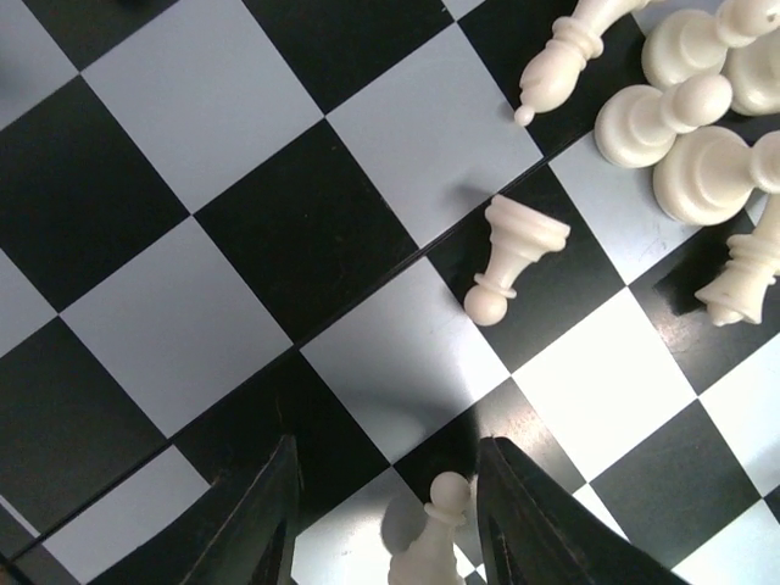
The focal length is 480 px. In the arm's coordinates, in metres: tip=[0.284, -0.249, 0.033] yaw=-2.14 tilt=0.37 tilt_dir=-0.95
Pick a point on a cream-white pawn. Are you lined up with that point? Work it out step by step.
Cream-white pawn: pixel (427, 563)
Spot straight below the gripper: (385, 456)
Offset right in the image ≈ 0.007 m
Offset up in the image ≈ -0.019 m
Image right, in the arm's axes = (cos(yaw), sin(yaw)) = (cos(-2.14), sin(-2.14)) = (-0.539, -0.842)
Image up, in the arm's axes = (-sin(yaw), cos(yaw)) = (0.842, -0.539)
Move = offset right × image right + offset up × image up = 0.007 × (-0.539, -0.842) + (-0.019) × (0.842, -0.539) = (-0.020, 0.004) m
Target = tip + move = (0.284, -0.249) + (-0.020, 0.004) = (0.264, -0.245) m
Distance to move = √((-0.020)² + 0.004²) = 0.02040 m
Lined up (within 0.02 m)? 0.02040 ≥ 0.02, so no
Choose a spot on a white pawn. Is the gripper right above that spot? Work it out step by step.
White pawn: pixel (524, 234)
Spot straight below the gripper: (385, 456)
Offset right in the image ≈ 0.023 m
Offset up in the image ≈ 0.046 m
Image right, in the arm's axes = (cos(yaw), sin(yaw)) = (cos(-2.14), sin(-2.14)) = (-0.539, -0.842)
Image up, in the arm's axes = (-sin(yaw), cos(yaw)) = (0.842, -0.539)
Move = offset right × image right + offset up × image up = 0.023 × (-0.539, -0.842) + 0.046 × (0.842, -0.539) = (0.026, -0.044) m
Target = tip + move = (0.284, -0.249) + (0.026, -0.044) = (0.310, -0.293) m
Distance to move = √(0.026² + (-0.044)²) = 0.051 m
Lined up (within 0.02 m)? 0.051 ≥ 0.02, so no
